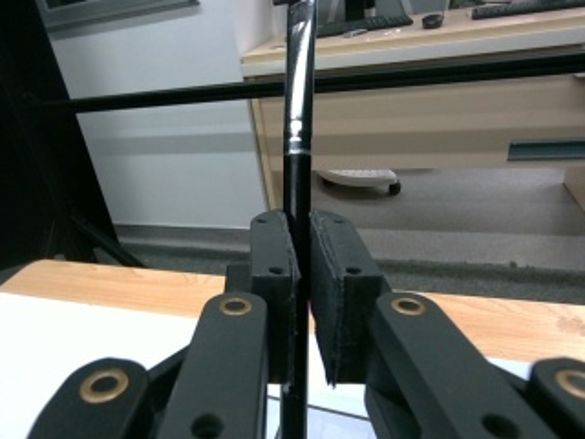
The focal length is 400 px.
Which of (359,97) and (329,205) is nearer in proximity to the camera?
(359,97)

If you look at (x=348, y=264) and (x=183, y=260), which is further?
(x=183, y=260)

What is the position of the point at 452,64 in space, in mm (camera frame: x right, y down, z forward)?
(341, -332, 877)

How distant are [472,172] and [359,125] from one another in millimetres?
900

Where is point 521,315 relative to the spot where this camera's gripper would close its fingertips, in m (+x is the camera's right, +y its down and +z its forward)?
(0.217, 0.085, 0.281)

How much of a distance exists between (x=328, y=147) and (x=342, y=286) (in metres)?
1.350

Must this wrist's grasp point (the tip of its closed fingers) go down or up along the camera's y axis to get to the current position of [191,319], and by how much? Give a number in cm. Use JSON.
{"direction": "down", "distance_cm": 9.8}

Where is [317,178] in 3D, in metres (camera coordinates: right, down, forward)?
(0.125, -0.216, 2.108)

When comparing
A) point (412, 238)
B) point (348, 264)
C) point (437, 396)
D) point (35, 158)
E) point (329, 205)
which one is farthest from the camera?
point (329, 205)

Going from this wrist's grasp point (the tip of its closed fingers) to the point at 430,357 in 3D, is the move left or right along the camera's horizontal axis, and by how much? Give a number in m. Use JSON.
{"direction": "right", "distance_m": 0.020}

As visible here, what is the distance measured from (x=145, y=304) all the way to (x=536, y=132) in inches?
47.43

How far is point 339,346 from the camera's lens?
79mm

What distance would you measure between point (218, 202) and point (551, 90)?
1135 mm

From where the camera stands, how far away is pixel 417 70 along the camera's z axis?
90.1cm

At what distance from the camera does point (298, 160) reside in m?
0.103

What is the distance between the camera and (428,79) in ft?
2.962

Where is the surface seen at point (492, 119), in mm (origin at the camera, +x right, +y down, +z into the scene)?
(588, -294, 1216)

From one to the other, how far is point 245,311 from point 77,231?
5.322 ft

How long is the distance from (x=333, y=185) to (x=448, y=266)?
2.565 feet

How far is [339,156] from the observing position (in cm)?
140.3

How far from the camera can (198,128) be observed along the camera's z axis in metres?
1.437

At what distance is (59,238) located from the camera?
1.442 m

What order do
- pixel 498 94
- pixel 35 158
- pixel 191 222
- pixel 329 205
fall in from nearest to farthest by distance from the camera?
pixel 498 94 → pixel 35 158 → pixel 191 222 → pixel 329 205

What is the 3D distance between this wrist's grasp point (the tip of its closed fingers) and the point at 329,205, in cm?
173.9

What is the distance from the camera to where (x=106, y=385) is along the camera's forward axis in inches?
2.13

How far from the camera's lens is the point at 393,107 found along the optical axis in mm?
1270

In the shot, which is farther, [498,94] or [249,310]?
[498,94]
